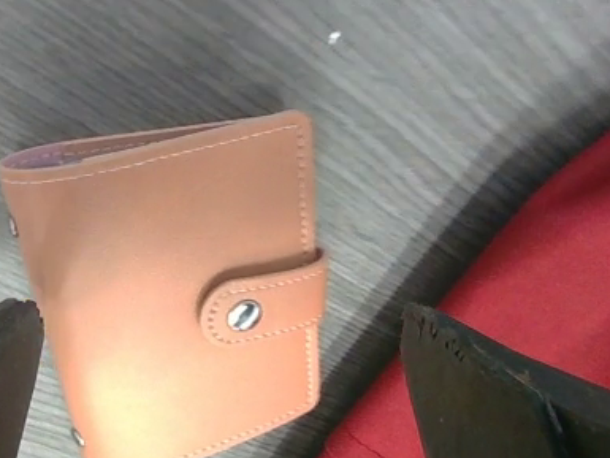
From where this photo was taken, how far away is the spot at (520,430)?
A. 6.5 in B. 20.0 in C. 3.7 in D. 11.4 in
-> C. 3.7 in
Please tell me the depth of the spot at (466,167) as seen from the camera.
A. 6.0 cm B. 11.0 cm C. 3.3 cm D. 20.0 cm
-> D. 20.0 cm
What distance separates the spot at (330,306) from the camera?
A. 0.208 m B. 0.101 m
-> A. 0.208 m
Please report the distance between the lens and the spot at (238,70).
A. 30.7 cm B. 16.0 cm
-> B. 16.0 cm
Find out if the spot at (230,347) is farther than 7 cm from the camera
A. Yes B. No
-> A. Yes
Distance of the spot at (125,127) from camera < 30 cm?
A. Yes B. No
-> A. Yes
